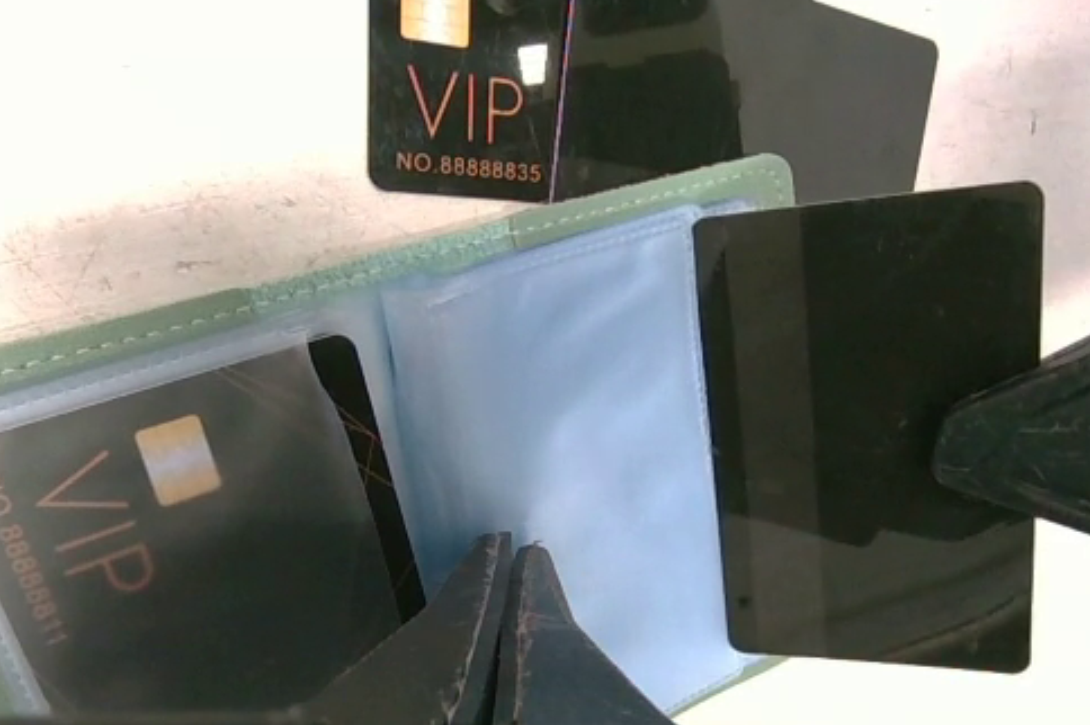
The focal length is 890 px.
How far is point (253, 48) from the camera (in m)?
0.122
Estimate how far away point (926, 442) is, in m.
0.147
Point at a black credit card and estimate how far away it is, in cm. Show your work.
Position in the image: (176, 539)
Edges: (2, 610), (367, 500)
Apparent span = sqrt((367 - 2)^2 + (610 - 500)^2) = 381 px
Actual span: about 5.3 cm
Distance = focal length * actual span / apparent span = 890 * 5.3 / 381 = 12.4 cm
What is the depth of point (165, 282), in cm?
12.3
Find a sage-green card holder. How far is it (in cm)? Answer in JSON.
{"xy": [528, 343], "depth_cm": 14.6}
